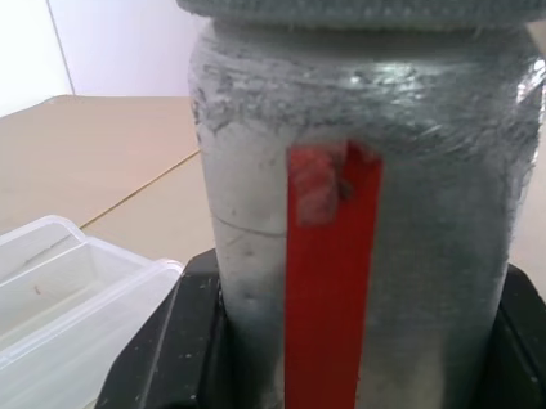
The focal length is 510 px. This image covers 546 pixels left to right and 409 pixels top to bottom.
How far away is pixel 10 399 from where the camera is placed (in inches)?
7.02

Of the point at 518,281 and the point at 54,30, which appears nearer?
the point at 518,281

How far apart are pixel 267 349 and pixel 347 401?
1.3 cm

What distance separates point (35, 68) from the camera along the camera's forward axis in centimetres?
78.2

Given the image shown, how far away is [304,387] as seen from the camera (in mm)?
65

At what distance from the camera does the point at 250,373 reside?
72 millimetres

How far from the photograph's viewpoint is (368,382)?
64 millimetres

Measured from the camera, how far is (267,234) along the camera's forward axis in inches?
2.39

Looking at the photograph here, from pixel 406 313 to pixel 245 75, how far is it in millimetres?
34

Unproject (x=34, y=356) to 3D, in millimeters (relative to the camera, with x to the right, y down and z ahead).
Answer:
(-86, 55, 182)

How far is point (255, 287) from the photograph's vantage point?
0.064m

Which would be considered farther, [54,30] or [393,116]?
[54,30]

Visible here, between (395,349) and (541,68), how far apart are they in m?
0.038

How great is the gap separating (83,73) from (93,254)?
658mm

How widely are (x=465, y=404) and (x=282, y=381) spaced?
0.089ft

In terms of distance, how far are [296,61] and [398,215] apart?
2.1 centimetres

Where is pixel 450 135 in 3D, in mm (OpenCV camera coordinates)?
(19, -7, 55)

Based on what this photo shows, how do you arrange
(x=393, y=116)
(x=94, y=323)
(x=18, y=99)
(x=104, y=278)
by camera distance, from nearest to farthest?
(x=393, y=116)
(x=94, y=323)
(x=104, y=278)
(x=18, y=99)

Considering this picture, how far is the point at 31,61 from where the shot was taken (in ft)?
2.549

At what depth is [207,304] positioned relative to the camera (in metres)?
0.072

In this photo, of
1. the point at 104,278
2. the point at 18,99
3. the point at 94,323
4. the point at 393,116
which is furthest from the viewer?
the point at 18,99

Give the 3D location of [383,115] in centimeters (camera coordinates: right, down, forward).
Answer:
(1.2, -1.0, 5.5)

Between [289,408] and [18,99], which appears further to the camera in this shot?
[18,99]
